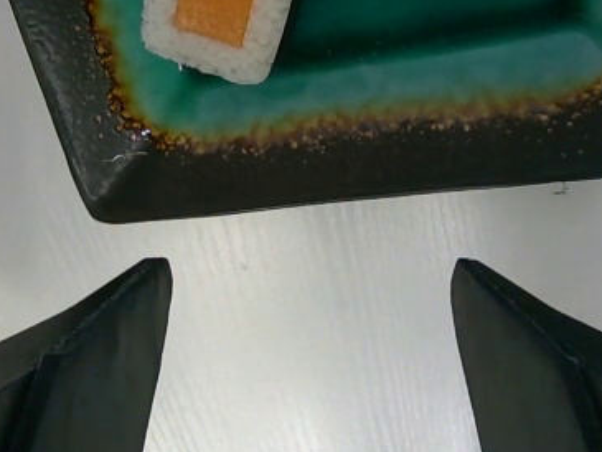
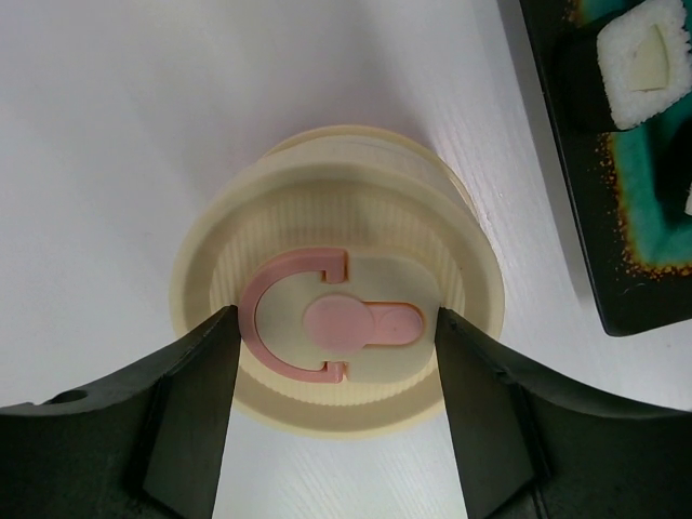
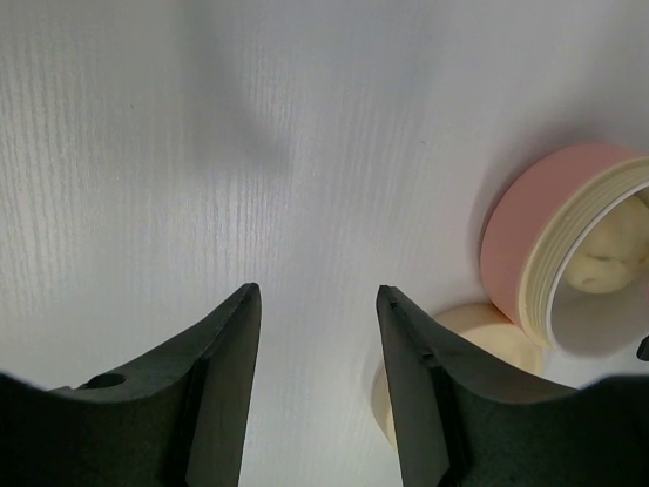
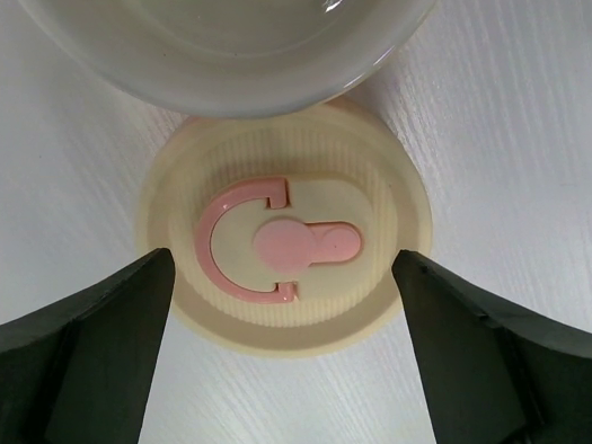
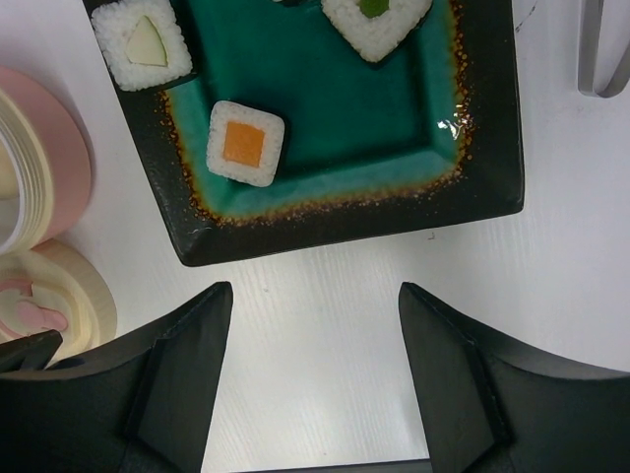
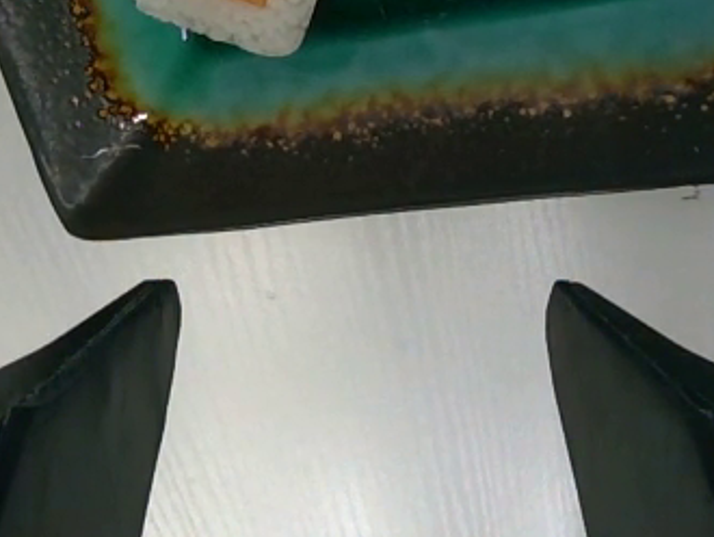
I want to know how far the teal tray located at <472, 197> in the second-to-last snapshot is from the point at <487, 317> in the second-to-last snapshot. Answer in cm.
9.5

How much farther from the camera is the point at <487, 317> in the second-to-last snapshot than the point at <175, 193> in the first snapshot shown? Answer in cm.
4.3

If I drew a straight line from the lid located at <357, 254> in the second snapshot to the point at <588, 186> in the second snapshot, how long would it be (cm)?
12.1

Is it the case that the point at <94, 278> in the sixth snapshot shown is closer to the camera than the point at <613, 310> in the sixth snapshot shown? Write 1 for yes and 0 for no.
0

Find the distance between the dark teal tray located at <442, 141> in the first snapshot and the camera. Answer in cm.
19.0

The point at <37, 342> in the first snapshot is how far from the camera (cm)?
9.6

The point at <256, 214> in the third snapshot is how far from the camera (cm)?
20.8

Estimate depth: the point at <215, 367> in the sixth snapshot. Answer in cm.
26.7

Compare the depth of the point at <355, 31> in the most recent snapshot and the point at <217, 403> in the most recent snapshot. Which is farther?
point at <217, 403> in the most recent snapshot

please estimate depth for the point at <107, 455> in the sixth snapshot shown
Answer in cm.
11.3

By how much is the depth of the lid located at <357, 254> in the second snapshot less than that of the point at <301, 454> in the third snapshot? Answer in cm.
15.5

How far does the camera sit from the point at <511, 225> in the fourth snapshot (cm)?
19.0

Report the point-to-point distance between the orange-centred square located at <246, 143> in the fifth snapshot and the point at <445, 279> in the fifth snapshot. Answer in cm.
15.1

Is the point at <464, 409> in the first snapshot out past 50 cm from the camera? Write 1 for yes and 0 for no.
0

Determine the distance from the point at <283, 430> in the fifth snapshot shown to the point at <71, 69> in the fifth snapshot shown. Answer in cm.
30.2

